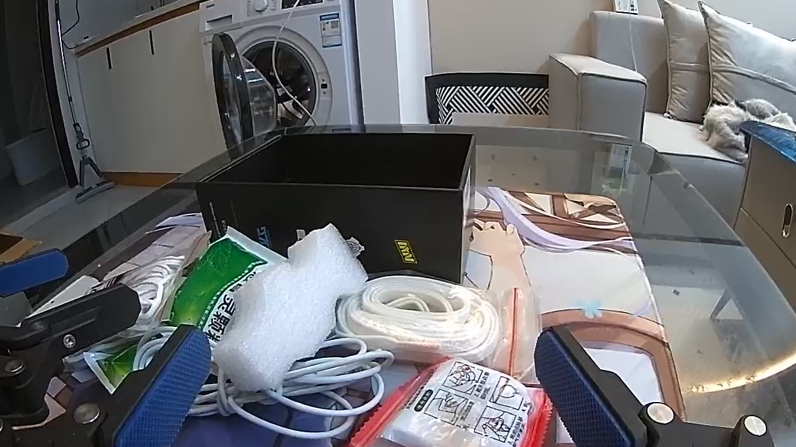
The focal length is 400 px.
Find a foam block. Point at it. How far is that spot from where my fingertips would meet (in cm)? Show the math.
Where the fingertips would meet: at (377, 328), depth: about 12.9 cm
Foam block: at (284, 313), depth: about 15.9 cm
Ahead = object depth - fingertip depth = 15.9 - 12.9 = 3.0 cm
Right of the fingertips: about -3.8 cm
Down from the fingertips: about 0.3 cm
Distance = sqrt(ahead^2 + right^2 + down^2) = sqrt(3.0^2 + (-3.8)^2 + 0.3^2) = 4.9 cm
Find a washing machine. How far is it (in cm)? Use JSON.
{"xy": [281, 46], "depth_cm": 121.8}
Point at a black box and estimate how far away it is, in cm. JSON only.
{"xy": [391, 191], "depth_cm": 20.9}
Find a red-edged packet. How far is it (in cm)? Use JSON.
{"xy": [463, 420], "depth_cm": 13.0}
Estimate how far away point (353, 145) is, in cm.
32.8
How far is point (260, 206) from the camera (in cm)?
23.9
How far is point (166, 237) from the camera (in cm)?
34.6
